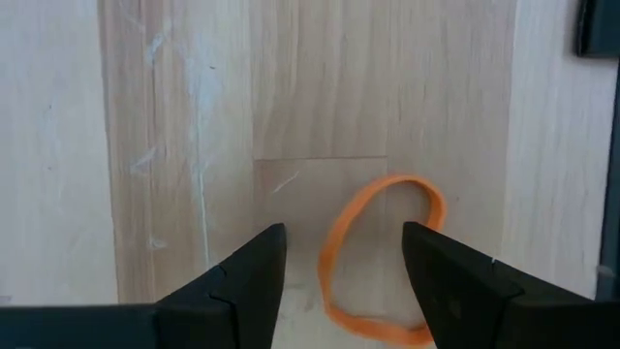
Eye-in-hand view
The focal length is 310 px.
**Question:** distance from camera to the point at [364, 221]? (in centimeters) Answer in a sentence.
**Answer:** Looking through the camera, the point at [364, 221] is about 11.5 cm away.

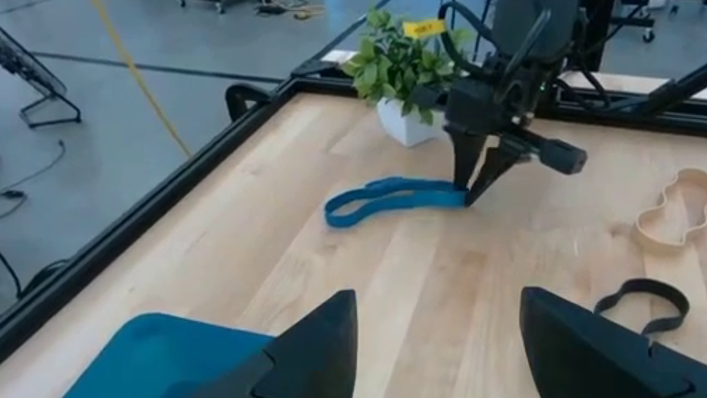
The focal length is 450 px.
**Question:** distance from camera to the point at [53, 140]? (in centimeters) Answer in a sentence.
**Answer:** Looking through the camera, the point at [53, 140] is about 256.6 cm away.

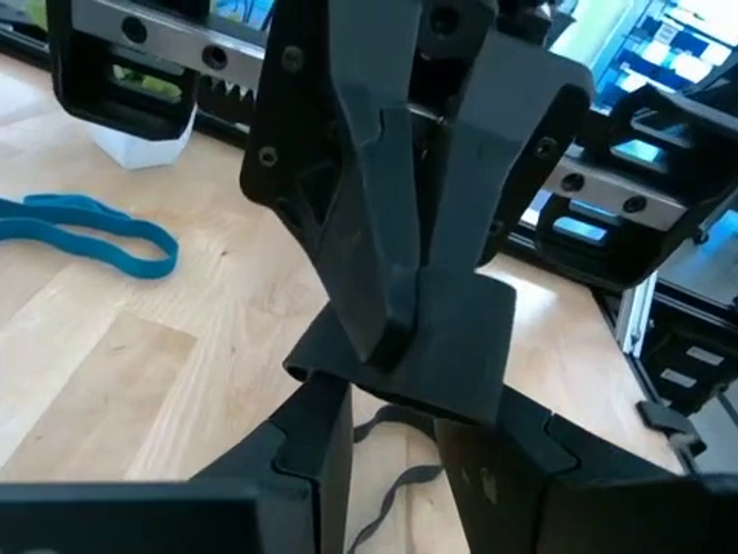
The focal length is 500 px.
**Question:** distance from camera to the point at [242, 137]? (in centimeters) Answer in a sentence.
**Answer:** Looking through the camera, the point at [242, 137] is about 51.4 cm away.

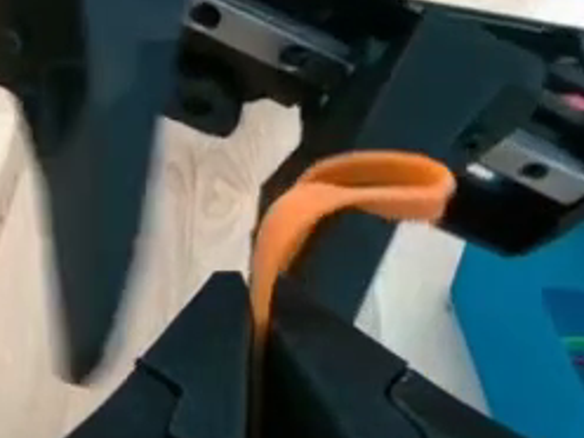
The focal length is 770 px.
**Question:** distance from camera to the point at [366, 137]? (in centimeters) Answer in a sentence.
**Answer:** Looking through the camera, the point at [366, 137] is about 13.8 cm away.

